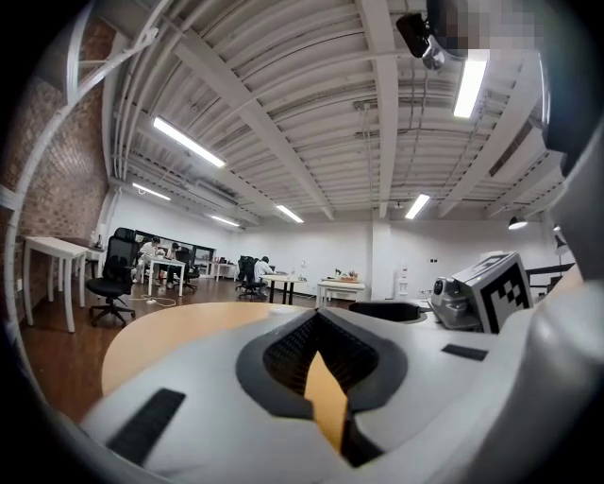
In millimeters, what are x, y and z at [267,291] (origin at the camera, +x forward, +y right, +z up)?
(4112, -1459, -1693)

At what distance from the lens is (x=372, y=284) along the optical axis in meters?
3.774

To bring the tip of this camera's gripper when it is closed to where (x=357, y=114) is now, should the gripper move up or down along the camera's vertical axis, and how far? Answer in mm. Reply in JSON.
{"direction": "up", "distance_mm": 1700}

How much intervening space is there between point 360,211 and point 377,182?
1.605m

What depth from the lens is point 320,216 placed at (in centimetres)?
500.8

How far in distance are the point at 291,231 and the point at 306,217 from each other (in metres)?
0.755

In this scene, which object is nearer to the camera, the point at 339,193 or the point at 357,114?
the point at 357,114

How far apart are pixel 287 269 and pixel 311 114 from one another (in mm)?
4544

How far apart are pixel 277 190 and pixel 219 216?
2.886m

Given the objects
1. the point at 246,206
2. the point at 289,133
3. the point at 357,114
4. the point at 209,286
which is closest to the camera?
the point at 357,114

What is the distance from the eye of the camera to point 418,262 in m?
3.557

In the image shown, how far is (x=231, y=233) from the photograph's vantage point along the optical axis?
18.162ft

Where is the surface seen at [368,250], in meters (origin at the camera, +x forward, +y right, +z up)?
(4.221, 1.656, -0.433)

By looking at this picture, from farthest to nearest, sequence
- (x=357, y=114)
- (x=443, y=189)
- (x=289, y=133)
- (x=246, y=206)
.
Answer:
(x=246, y=206), (x=443, y=189), (x=289, y=133), (x=357, y=114)

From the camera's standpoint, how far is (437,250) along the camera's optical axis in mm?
3409

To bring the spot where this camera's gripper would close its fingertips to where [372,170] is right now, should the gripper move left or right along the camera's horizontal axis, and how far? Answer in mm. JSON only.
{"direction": "right", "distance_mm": 1159}

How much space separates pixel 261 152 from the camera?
235.2 cm

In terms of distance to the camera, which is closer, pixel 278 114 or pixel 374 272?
pixel 278 114

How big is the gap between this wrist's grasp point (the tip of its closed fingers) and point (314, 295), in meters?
4.737

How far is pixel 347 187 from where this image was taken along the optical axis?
335.5cm

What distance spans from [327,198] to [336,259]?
1.919 metres

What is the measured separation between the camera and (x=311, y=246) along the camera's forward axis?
4.881 m

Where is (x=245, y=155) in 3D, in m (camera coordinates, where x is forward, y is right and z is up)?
(2.412, -1.356, 1.605)

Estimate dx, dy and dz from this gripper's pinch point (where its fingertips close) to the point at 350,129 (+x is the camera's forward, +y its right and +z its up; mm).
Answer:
(1668, 518, 1635)

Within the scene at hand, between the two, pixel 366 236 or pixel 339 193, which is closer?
pixel 339 193

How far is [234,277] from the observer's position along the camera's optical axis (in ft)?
17.916

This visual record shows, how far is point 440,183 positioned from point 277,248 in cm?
538.4
